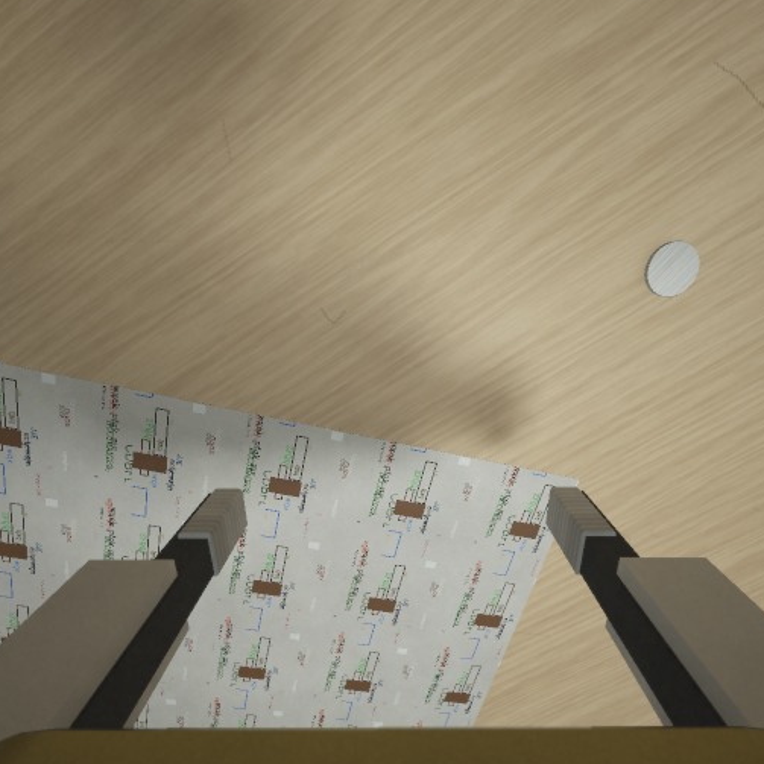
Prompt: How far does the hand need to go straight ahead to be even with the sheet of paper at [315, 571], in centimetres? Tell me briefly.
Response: Looks like 4.3 cm.

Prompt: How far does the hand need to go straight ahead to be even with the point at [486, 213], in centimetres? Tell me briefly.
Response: Looks like 4.7 cm.

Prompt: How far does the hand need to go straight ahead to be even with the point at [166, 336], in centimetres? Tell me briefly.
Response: Looks like 4.1 cm.

